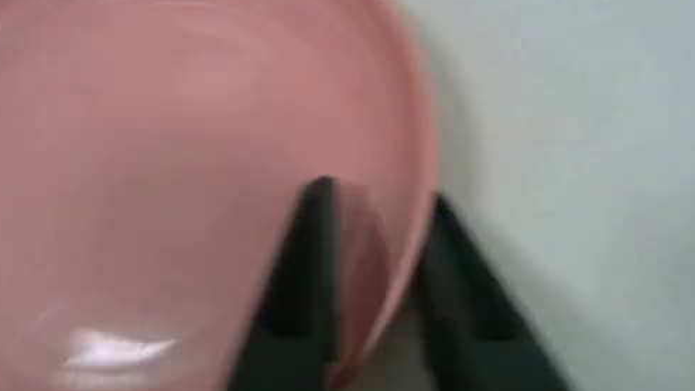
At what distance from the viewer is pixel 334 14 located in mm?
156

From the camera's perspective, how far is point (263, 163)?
0.151 metres

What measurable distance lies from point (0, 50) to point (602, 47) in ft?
0.723

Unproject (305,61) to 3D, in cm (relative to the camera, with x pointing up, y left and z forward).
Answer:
(4.5, 1.4, 15.7)

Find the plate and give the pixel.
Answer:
[143, 171]

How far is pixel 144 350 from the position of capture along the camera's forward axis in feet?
0.448

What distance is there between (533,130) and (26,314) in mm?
172

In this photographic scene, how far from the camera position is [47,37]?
17.6 centimetres

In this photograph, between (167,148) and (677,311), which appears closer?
(677,311)

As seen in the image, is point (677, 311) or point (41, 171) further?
point (41, 171)

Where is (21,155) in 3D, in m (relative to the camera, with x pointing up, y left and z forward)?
(0.014, 0.116, 0.162)

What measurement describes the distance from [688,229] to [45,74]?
22.1 centimetres

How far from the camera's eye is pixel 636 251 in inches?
5.24

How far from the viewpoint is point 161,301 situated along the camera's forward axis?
0.141 meters

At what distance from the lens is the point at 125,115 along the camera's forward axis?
16.3 cm

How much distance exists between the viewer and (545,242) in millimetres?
136

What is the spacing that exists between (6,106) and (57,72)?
2.2 cm
